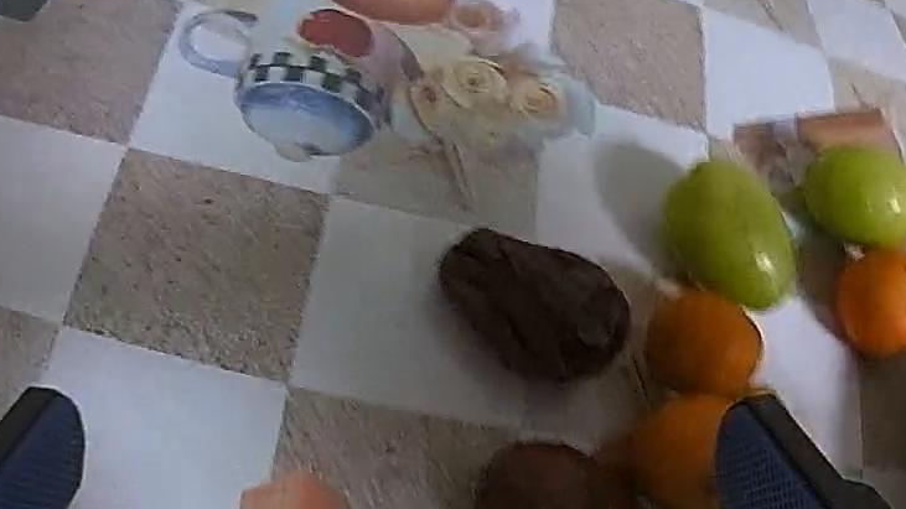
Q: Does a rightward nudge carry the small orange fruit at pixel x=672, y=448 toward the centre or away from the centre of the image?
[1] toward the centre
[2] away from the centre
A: 2
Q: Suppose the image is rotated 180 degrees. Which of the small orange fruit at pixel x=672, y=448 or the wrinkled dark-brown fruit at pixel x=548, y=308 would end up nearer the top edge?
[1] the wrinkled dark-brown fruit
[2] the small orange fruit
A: 2
